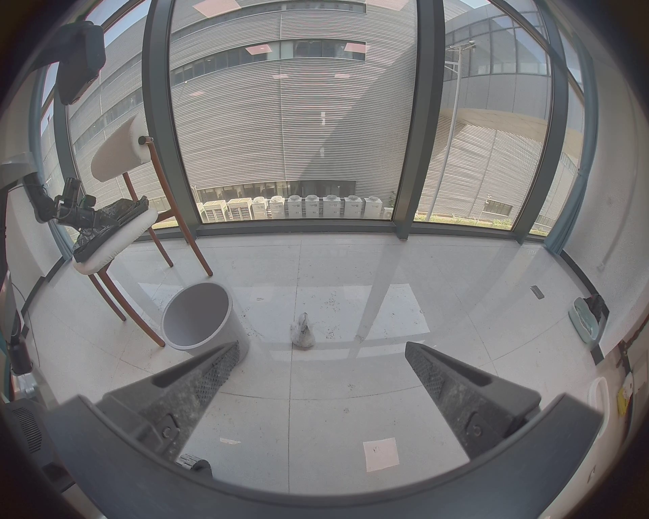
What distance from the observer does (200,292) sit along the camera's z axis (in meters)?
0.49

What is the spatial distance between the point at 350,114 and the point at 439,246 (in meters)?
1.01

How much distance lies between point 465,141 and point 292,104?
1.12 metres

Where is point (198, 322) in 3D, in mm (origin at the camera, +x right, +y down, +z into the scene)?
(-434, 216, 513)

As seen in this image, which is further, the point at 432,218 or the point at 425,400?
the point at 432,218

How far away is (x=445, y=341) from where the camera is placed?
1.903 ft

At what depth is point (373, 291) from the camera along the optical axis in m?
0.79

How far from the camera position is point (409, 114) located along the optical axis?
2.523 ft

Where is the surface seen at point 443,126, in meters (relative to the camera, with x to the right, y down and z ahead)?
(0.752, -0.834, 0.792)

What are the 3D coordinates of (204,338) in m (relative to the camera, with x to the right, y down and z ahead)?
(-0.434, 0.285, 0.532)

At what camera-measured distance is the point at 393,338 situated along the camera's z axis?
1.995 feet

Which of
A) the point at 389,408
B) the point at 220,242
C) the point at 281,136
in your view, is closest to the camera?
the point at 389,408

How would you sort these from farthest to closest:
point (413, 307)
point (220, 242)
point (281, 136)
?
point (220, 242)
point (281, 136)
point (413, 307)

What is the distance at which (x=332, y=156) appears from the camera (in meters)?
0.94

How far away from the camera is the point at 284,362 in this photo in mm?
543

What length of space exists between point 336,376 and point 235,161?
1.21 meters

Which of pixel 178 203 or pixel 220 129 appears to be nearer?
pixel 220 129

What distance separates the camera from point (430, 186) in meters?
1.05

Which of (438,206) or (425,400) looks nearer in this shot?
(425,400)

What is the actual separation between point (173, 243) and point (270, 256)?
840 millimetres

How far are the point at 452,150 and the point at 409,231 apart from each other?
64.4 cm

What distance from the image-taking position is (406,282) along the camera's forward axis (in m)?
0.83

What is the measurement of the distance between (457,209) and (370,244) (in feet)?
2.73
